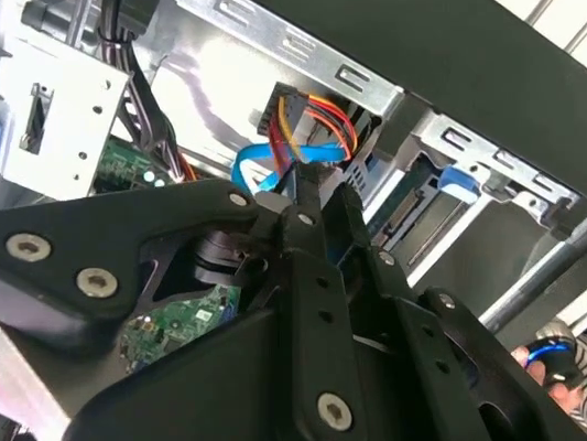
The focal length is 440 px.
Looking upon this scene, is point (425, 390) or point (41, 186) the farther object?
point (41, 186)

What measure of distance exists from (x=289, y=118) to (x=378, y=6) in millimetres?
69

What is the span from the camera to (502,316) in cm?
21.7

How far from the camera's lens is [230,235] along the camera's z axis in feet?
0.37

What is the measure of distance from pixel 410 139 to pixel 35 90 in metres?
0.15

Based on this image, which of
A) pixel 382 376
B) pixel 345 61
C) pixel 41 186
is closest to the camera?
pixel 382 376

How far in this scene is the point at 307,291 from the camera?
0.292 ft

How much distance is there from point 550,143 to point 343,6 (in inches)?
3.69

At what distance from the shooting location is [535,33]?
14.0 centimetres

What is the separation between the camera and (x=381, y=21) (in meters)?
0.14

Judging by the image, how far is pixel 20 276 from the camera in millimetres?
66

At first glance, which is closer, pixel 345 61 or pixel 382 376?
pixel 382 376

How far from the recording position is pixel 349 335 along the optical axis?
82mm

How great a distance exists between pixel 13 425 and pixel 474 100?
408 millimetres

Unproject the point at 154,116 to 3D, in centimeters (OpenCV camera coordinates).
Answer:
(-6.4, -4.8, 20.0)

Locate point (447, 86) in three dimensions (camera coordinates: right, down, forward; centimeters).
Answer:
(5.2, -4.6, 14.8)

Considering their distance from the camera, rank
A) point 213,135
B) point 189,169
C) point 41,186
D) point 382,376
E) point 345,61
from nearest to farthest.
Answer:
1. point 382,376
2. point 345,61
3. point 41,186
4. point 189,169
5. point 213,135

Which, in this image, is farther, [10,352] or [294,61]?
[294,61]

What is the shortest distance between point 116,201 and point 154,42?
182 mm

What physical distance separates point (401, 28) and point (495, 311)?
5.87 inches

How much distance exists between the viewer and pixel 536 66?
0.478 ft

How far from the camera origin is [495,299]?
0.717ft

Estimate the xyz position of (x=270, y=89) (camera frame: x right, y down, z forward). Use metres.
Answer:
(-0.017, -0.096, 0.319)
